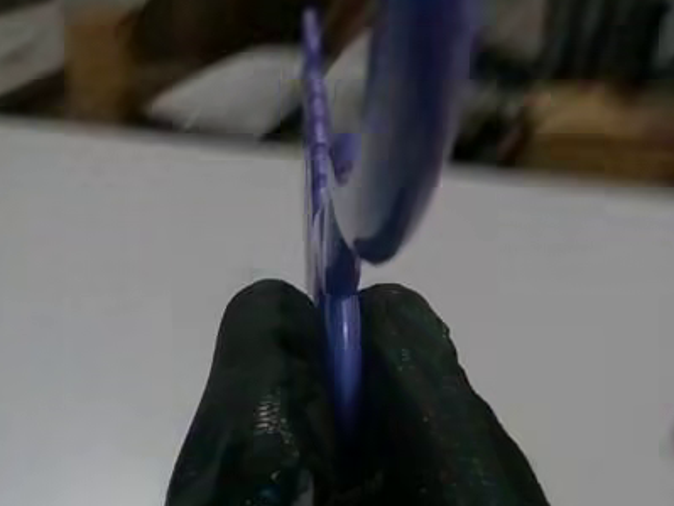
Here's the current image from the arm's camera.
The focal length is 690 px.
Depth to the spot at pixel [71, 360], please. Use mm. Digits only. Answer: 344
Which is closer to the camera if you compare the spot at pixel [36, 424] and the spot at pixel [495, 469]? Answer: spot at pixel [495, 469]
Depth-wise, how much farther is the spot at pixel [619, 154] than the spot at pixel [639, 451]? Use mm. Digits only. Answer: 789
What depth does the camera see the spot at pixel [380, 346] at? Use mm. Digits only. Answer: 78
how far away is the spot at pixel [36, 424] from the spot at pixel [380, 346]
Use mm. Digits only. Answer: 275
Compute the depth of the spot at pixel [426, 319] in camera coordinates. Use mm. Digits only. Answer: 84
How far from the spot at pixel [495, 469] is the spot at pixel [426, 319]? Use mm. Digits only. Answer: 23
